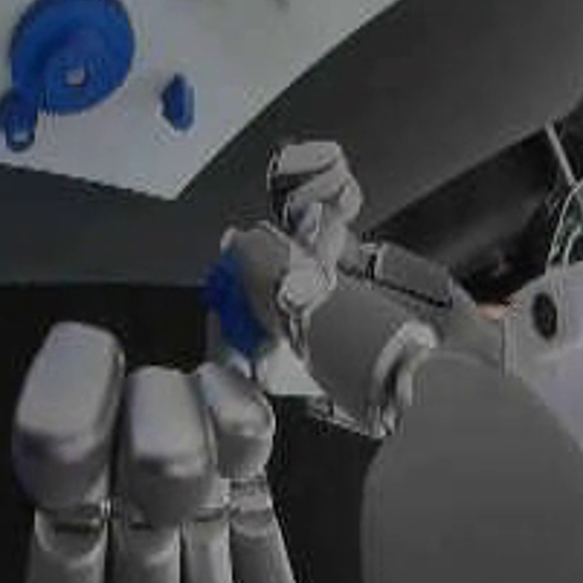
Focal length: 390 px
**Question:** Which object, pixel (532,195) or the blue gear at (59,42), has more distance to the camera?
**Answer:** That's pixel (532,195).

